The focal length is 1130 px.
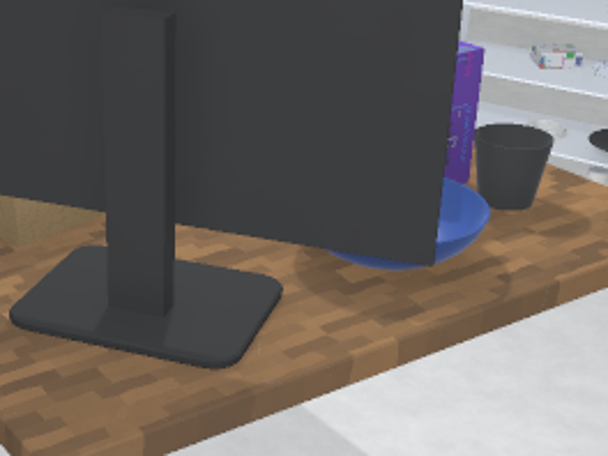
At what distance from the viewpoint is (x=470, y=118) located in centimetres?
131.9

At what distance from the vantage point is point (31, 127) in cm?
99.6

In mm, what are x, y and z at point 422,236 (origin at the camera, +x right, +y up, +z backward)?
(94, -6, -937)

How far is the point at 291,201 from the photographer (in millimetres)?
956

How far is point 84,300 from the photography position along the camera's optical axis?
3.358 feet

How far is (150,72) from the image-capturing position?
35.99 inches

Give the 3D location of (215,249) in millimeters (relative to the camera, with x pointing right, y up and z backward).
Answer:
(-91, -22, -1158)

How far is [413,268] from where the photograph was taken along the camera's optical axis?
111.3 centimetres

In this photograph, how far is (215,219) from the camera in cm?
98.3

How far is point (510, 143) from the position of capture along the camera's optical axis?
132.4cm

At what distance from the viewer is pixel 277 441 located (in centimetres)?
203.1
